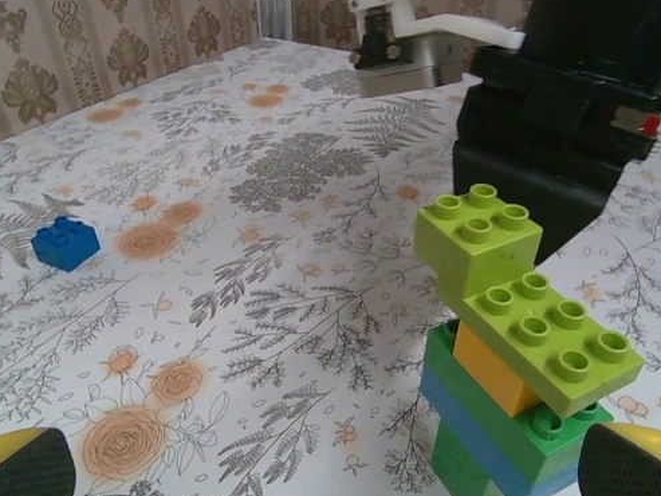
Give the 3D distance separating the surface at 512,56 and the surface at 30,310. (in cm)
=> 31.4 cm
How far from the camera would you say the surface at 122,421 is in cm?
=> It's roughly 26.2 cm from the lens.
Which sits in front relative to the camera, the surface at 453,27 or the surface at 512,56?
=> The surface at 512,56 sits closer.
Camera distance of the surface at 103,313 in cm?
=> Depth: 32.6 cm.
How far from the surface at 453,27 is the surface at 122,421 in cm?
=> Estimated: 24.1 cm.
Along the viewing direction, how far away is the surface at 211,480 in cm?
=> It's about 23.7 cm away.
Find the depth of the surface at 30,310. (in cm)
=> Maybe 32.8 cm.
